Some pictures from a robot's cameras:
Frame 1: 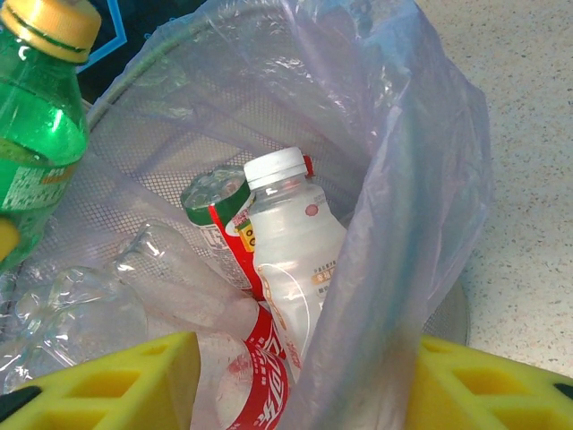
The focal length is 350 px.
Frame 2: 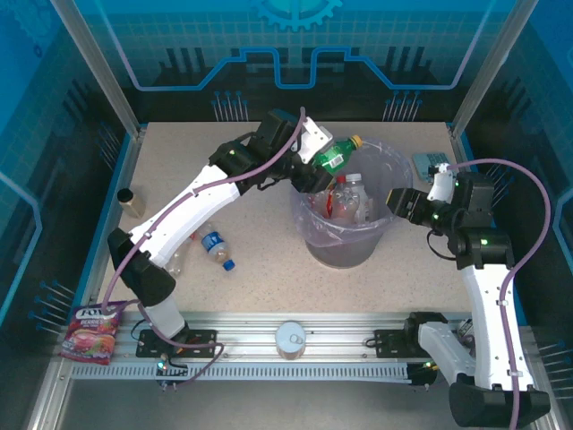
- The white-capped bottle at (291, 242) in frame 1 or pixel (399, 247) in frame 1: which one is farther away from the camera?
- Checking the white-capped bottle at (291, 242) in frame 1 against pixel (399, 247) in frame 1, the farther from the camera turns out to be the white-capped bottle at (291, 242) in frame 1.
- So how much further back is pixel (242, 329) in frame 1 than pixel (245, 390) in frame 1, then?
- The depth of pixel (242, 329) in frame 1 exceeds that of pixel (245, 390) in frame 1 by 7.2 centimetres.
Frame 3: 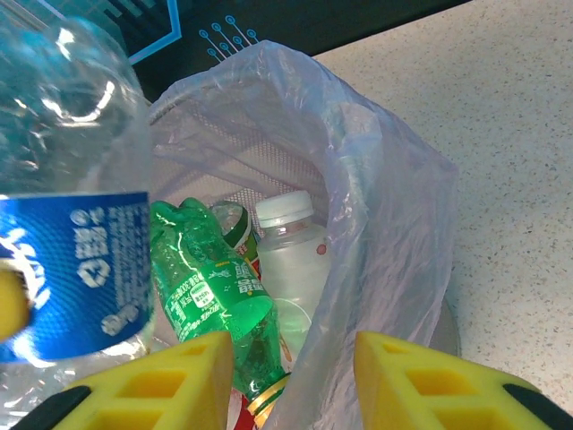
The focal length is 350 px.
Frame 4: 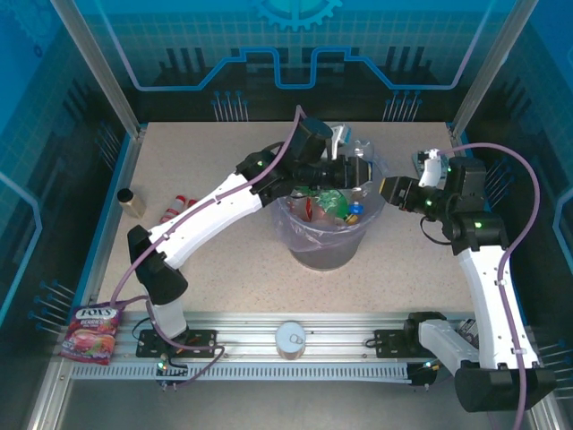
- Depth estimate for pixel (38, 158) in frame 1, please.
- Pixel (38, 158) in frame 1 lies at roughly 15.3 centimetres from the camera.
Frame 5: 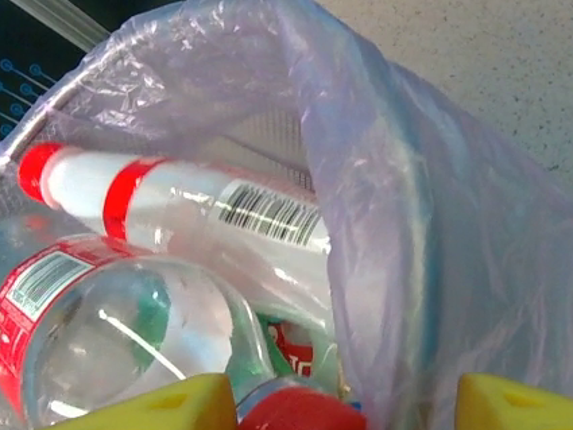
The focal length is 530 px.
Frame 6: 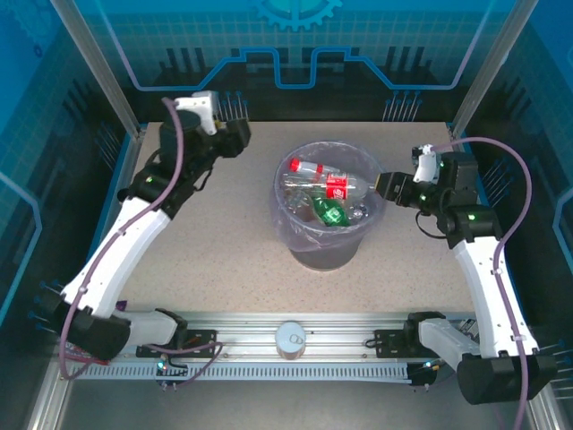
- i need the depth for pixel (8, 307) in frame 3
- Pixel (8, 307) in frame 3 lies at roughly 8.3 centimetres from the camera.
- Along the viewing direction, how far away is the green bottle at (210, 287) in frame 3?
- The green bottle at (210, 287) in frame 3 has a depth from the camera of 20.5 centimetres.
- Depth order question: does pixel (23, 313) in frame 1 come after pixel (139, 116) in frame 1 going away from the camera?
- No.
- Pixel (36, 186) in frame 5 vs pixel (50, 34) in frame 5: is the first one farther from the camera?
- No.
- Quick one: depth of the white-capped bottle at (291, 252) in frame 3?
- Seen from the camera, the white-capped bottle at (291, 252) in frame 3 lies at a depth of 23.5 centimetres.
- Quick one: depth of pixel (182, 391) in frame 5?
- The distance from the camera to pixel (182, 391) in frame 5 is 8.4 centimetres.
